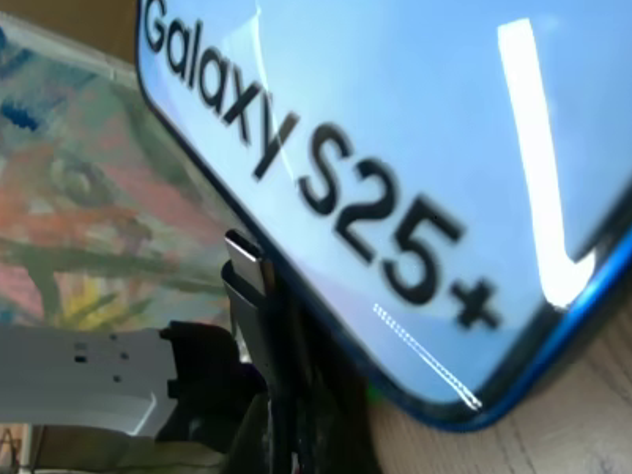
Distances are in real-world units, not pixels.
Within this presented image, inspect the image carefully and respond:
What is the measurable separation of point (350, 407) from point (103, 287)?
0.872 meters

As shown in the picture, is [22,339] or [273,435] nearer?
[273,435]

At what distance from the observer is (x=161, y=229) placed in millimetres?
1057

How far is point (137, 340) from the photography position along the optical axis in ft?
1.169

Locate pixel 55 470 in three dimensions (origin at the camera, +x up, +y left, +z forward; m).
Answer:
(-0.599, 0.666, 1.250)

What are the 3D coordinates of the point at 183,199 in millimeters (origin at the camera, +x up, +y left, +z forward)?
(76, 267, 1013)

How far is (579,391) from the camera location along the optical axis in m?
0.310

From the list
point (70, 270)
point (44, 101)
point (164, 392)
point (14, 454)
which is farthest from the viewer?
point (14, 454)

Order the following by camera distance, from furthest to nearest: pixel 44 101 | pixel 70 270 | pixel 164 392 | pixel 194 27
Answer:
1. pixel 70 270
2. pixel 44 101
3. pixel 164 392
4. pixel 194 27

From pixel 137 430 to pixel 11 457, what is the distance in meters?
1.303

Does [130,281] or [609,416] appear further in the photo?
[130,281]

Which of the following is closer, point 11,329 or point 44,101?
point 11,329

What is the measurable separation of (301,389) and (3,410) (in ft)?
0.934

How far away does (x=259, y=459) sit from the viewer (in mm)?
68

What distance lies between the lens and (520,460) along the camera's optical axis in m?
0.326

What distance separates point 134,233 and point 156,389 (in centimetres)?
76.1

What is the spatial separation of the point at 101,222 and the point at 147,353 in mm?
730

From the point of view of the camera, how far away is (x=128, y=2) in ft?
2.369

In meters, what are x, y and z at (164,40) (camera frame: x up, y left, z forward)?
(0.027, 0.021, 0.070)

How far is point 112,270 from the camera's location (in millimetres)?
1110

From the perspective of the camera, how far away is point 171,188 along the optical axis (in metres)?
0.985

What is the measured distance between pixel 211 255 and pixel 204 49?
44.02 inches

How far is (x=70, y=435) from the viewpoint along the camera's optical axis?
1.328m
